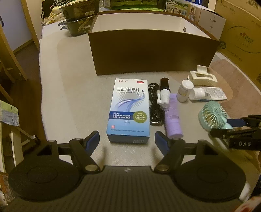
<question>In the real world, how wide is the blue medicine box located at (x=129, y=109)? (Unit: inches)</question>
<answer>~2.5 in</answer>
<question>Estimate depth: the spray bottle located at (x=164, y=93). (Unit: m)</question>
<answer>~0.230 m</answer>
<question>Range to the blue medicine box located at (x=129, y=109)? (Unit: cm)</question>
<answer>~19.6 cm</answer>
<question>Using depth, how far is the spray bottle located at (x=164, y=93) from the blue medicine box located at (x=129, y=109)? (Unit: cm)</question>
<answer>~8.1 cm</answer>
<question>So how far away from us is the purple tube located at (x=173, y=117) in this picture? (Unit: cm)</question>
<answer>~20.4 cm</answer>
